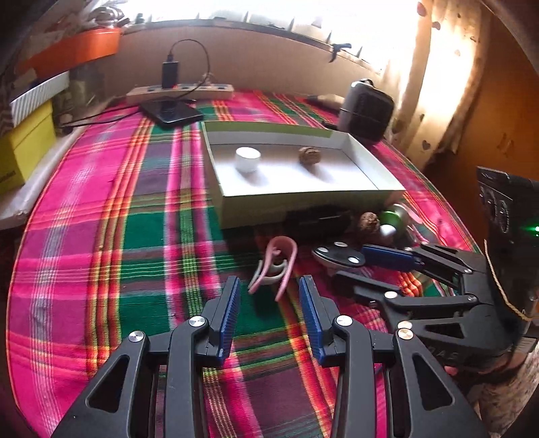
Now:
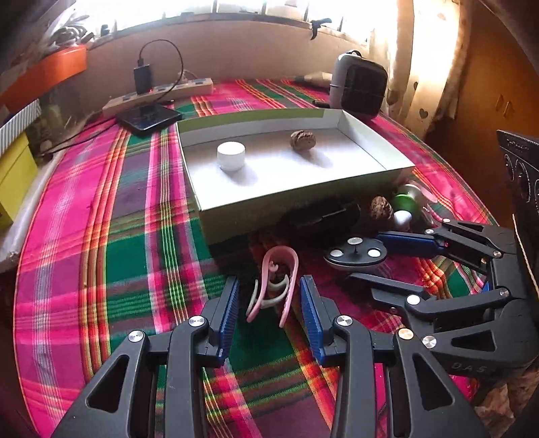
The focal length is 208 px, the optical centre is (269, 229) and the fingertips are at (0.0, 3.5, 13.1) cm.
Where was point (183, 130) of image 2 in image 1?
[209, 129]
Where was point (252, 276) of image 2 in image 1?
[256, 258]
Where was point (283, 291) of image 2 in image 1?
[281, 272]
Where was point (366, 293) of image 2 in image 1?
[349, 288]
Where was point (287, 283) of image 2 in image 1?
[285, 266]
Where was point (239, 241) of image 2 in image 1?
[248, 230]
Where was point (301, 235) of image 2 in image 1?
[300, 231]
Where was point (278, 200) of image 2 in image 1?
[285, 200]
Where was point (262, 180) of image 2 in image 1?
[272, 184]
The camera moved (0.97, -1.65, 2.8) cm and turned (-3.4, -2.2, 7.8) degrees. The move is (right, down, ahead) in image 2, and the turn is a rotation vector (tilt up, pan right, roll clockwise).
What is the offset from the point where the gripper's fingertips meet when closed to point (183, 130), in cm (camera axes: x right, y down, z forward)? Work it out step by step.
Match in image 1: (209, 129)
Lens distortion: too large to triangulate
Depth by eye ≈ 19.8 cm
Right of the camera ≈ -9.5 cm
Down from the camera ≈ -11.0 cm
Offset = (right, down, depth) - fingertips = (-9.5, -11.0, 19.8) - (0.0, 3.5, 13.1) = (-9.5, -14.5, 6.7) cm
Between the fingers? no
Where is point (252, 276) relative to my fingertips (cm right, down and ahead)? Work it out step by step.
Match in image 1: (256, 258)
Lens distortion: small
Without the rotation = (256, 258) rotated by (3.4, 2.2, -7.8) degrees = (267, 246)
Shift in y = 246 - 276 = -30 px
Pixels from centre = 246 - 229 = 17 px
Depth = (focal length × move down - pixels from centre × move ahead) / shift = (208 × (-1.65) - 17 × 2.8) / (-30) = (-343.2 - 47.6) / (-30) = -390.8 / (-30) = 13.0 cm
Right of the camera = (x - centre x) × depth / focal length = (252 - 269) × 13.0 / 208 = -1.1 cm
Down from the camera = (y - centre y) × depth / focal length = (276 - 229) × 13.0 / 208 = 2.9 cm
Offset = (right, down, depth) - fingertips = (-1.1, 2.9, 13.0) - (0.0, 3.5, 13.1) = (-1.1, -0.6, -0.1) cm
Between the fingers? yes
